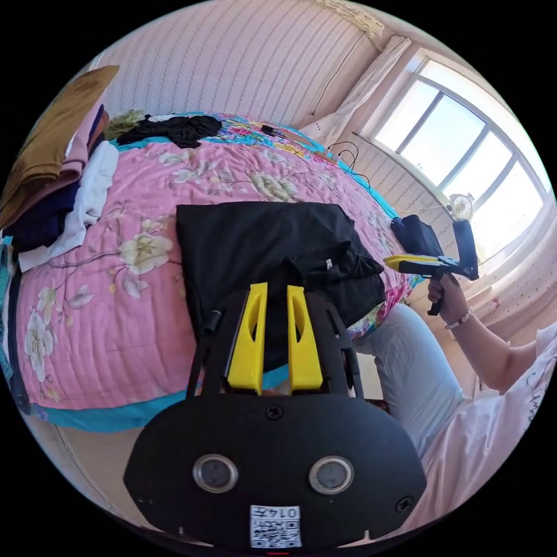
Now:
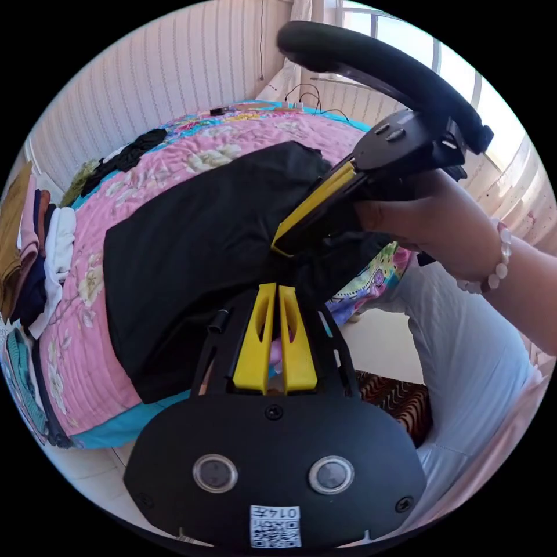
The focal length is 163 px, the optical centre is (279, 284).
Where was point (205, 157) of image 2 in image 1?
[266, 181]
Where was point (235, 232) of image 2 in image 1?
[302, 268]
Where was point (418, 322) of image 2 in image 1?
[383, 360]
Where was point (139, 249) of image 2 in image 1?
[224, 246]
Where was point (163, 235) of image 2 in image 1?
[246, 244]
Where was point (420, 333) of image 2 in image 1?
[384, 367]
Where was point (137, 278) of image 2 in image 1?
[222, 272]
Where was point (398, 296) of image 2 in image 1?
[369, 341]
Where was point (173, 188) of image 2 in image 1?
[251, 204]
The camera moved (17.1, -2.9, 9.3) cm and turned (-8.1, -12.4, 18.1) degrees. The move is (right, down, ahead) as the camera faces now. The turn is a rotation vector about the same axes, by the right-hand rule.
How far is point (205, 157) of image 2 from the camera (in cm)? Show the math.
In image 1: (266, 181)
Lens distortion: too large to triangulate
Depth by eye ≈ 39.6 cm
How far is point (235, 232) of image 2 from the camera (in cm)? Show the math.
In image 1: (302, 268)
Lens distortion: small
Without the rotation = (302, 268) rotated by (8.1, 12.4, -18.1) degrees = (330, 230)
Parallax in x = 330 − 235 = 95 px
Pixels from centre = 330 − 279 = 51 px
Depth = (focal length × move right − pixels from centre × move ahead) ÷ parallax = (163 × 17.1 − 51 × 9.3) ÷ 95 = (2787.3 − 474.3) ÷ 95 = 2313 ÷ 95 = 24.3 cm
